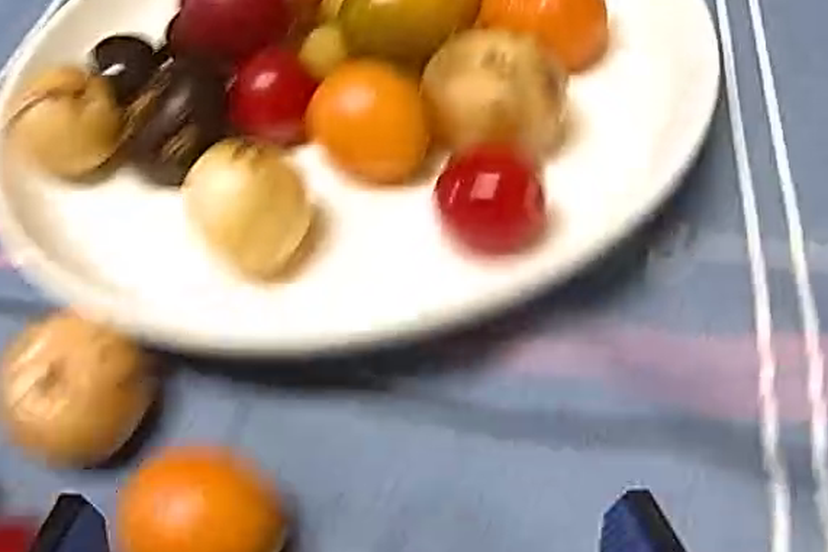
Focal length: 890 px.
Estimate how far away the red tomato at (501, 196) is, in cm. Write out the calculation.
Physical span ≈ 2.9 cm
Endpoints: (443, 219), (540, 181)
Span in the image = √((540 - 443)² + (219 - 181)²) = 104 px
Depth = focal length × physical span / span in the image = 890 × 2.9 / 104 = 24.8 cm
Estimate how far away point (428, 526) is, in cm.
21.4
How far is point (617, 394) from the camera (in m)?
0.223
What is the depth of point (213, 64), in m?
0.299
